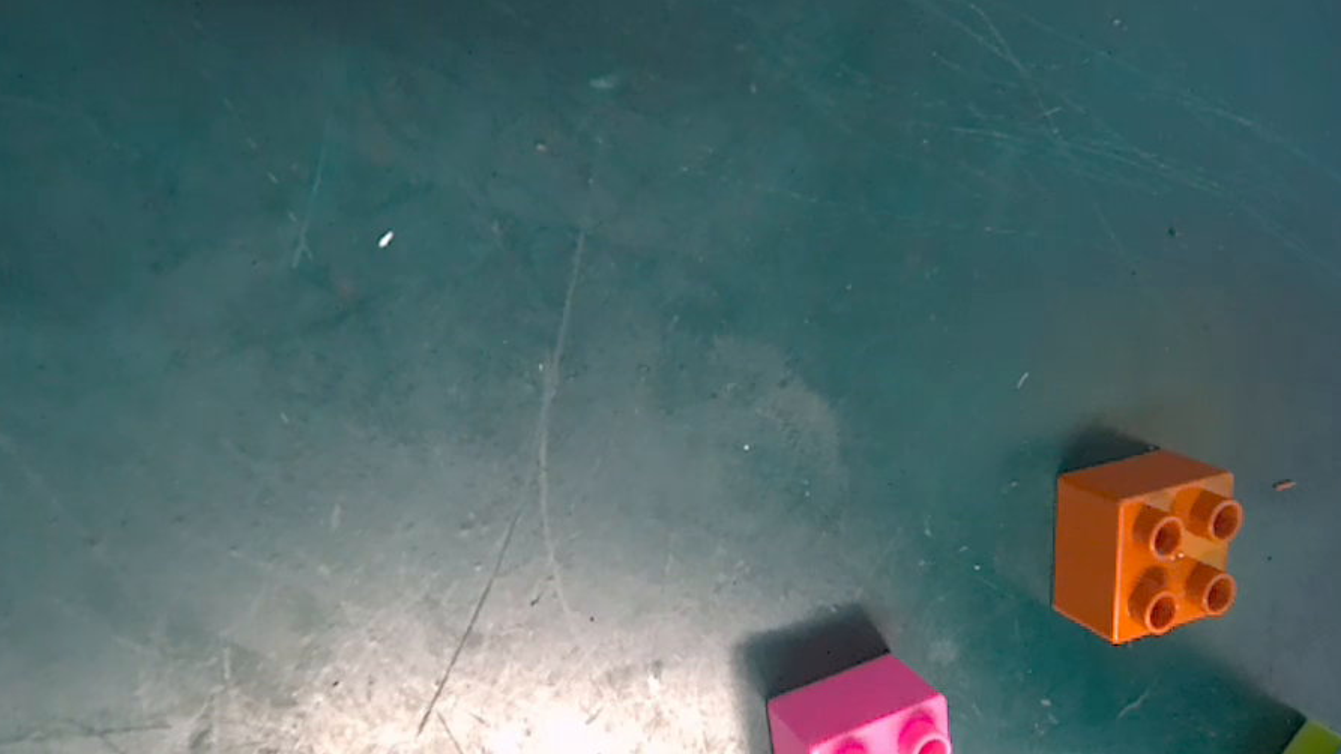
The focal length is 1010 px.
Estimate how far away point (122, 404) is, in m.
0.156
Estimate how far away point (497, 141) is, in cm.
16.6
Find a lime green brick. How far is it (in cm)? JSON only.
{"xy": [1314, 745], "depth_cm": 26.5}
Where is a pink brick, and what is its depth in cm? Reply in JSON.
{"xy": [864, 726], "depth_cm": 19.9}
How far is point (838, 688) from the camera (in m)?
0.210
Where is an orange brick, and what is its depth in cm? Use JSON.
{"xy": [1145, 514], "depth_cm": 21.1}
